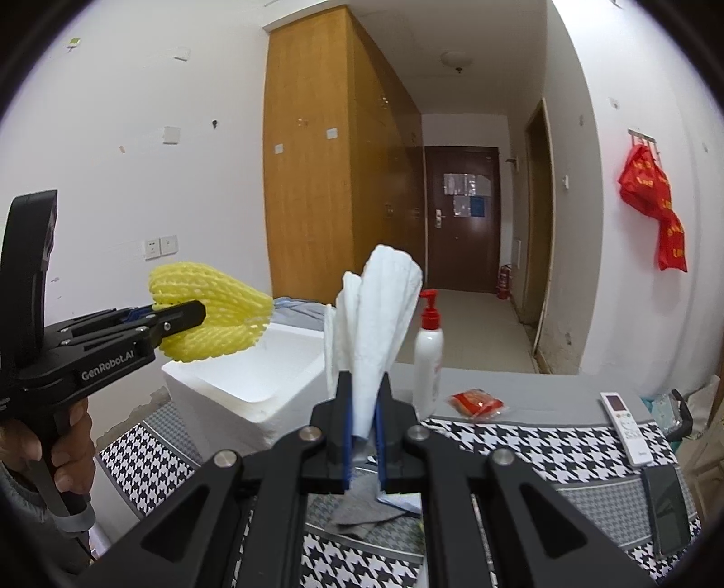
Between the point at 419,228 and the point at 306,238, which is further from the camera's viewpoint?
the point at 419,228

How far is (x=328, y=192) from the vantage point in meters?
1.41

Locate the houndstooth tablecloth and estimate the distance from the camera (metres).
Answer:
(520, 443), 0.322 metres

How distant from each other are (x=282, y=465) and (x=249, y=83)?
1927mm

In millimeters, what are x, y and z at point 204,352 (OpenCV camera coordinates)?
(-108, 30, 167)

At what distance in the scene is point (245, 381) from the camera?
0.38 metres

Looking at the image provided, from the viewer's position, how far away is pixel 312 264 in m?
1.58

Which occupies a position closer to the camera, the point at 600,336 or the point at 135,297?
the point at 135,297

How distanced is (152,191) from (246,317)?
1179 millimetres

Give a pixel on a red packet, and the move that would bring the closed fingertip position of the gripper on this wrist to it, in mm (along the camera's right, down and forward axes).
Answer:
(475, 402), offset (180, 115, 272)

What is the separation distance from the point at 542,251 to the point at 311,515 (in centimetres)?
278.1

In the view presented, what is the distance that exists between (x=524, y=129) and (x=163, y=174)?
296.0 centimetres

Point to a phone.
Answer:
[667,511]

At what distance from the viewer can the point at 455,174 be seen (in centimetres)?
328.6

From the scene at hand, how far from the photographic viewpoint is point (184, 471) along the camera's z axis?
28.5 centimetres

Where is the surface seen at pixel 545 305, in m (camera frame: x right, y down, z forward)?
(1.386, -0.017, 1.769)

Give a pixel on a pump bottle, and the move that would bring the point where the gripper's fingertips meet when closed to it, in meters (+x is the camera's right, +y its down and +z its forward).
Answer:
(429, 357), offset (0.092, 0.033, 0.245)

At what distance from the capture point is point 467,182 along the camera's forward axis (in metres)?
3.26

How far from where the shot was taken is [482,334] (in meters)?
2.41

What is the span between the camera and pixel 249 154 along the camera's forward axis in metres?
1.36

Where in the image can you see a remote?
[627, 427]

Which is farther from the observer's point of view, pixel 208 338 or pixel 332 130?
pixel 332 130

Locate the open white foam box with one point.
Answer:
(253, 384)
